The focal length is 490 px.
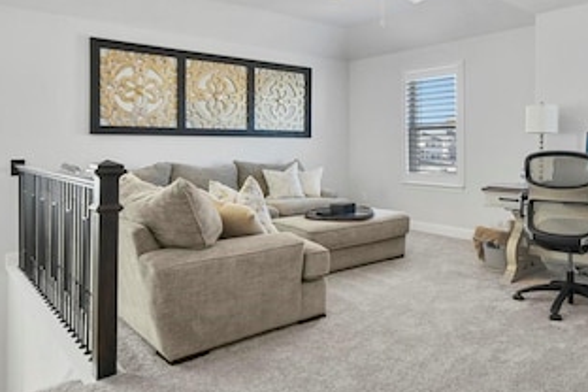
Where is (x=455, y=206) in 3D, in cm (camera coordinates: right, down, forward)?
(198, 11, 577)

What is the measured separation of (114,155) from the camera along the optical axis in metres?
5.28

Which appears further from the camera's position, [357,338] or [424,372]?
[357,338]

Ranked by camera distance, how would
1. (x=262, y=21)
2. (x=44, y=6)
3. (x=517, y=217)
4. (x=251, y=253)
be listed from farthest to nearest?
1. (x=262, y=21)
2. (x=44, y=6)
3. (x=517, y=217)
4. (x=251, y=253)

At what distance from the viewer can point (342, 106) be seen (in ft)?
23.0

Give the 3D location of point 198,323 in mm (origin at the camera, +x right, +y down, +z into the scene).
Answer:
(-474, 650, 2740)

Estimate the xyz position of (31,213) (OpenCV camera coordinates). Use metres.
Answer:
(-2.04, 0.11, 4.21)

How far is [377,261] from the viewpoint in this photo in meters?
4.63

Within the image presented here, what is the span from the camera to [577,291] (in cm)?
321

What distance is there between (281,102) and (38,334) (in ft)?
12.4

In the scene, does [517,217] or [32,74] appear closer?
[517,217]

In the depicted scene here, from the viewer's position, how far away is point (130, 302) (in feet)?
10.2

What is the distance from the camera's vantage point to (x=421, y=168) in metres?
6.17

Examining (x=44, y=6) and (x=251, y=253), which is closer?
(x=251, y=253)

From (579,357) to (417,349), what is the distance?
847 mm

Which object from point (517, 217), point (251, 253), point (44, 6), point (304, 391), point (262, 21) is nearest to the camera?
point (304, 391)

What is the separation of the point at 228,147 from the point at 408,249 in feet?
8.07

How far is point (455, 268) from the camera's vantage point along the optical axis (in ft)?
14.2

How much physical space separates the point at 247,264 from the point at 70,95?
3.09 metres

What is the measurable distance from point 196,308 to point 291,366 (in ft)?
1.90

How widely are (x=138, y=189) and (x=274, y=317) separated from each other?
1.25 m

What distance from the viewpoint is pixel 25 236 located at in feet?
14.6

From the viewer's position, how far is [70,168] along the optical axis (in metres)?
4.00
